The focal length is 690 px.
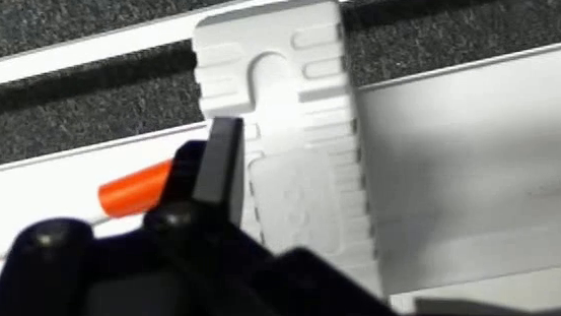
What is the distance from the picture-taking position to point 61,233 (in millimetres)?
115

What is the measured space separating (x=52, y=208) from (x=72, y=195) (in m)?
0.013

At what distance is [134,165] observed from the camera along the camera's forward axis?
326 millimetres

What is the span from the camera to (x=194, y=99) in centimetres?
104.9

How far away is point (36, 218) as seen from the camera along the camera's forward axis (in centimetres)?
33.7

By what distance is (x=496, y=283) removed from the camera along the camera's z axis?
0.328 metres

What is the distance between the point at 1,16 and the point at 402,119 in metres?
0.852

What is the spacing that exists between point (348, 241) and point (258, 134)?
0.052 metres

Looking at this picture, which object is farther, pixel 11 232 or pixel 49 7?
pixel 49 7

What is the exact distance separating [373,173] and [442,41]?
73.1 centimetres

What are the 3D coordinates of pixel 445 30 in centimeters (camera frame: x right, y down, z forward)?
(23.5, -18.1, 98.6)

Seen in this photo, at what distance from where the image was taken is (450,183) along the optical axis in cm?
31.3

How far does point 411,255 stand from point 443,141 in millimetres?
54

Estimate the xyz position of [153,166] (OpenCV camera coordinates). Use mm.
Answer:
(-59, 4, 323)

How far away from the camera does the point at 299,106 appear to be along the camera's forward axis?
0.809ft

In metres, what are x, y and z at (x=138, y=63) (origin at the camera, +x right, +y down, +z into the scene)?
(-0.212, -0.141, 1.023)

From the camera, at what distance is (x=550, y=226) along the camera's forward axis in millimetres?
323

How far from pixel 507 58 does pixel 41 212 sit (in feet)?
0.749

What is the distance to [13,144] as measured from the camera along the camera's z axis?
109.9cm
